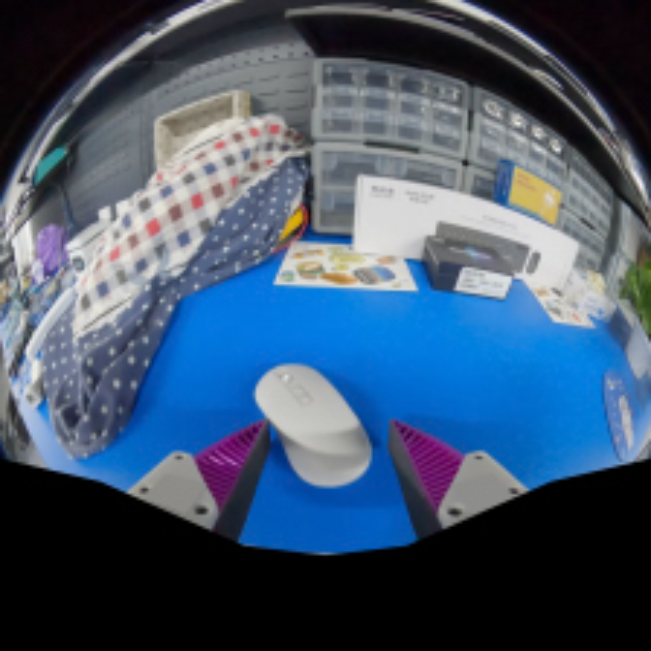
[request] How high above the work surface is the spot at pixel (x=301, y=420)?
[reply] Its height is 1.2 inches.
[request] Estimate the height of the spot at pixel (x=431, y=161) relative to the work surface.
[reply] It's 7.1 inches up.
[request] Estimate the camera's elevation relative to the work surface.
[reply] The camera is at 7.9 inches.
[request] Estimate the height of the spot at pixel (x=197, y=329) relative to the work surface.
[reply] Its height is 0.0 inches.
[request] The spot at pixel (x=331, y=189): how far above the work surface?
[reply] Its height is 4.0 inches.
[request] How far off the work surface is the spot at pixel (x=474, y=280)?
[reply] Its height is 1.1 inches.
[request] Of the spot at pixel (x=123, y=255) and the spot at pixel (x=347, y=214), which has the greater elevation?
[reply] The spot at pixel (x=123, y=255) is higher.
